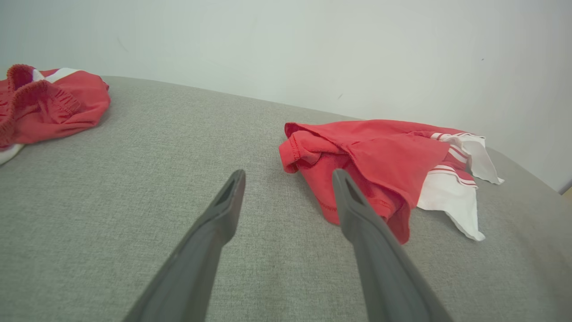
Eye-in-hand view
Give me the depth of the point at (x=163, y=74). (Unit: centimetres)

In this image, the depth of the point at (x=163, y=74) is roughly 56.3 cm.

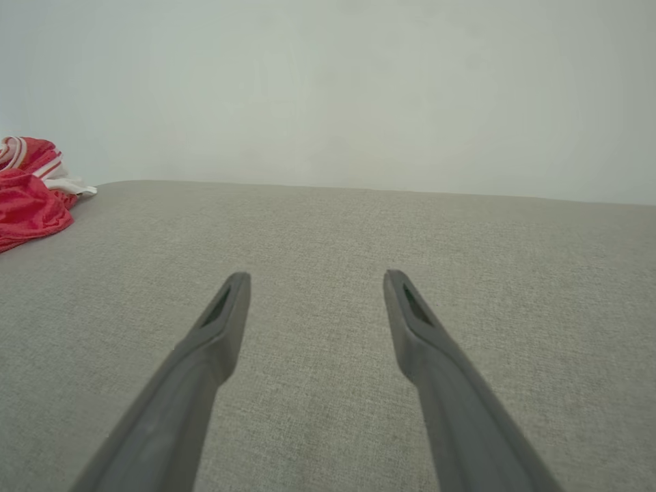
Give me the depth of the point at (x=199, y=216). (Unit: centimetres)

In this image, the depth of the point at (x=199, y=216) is roughly 40.6 cm.

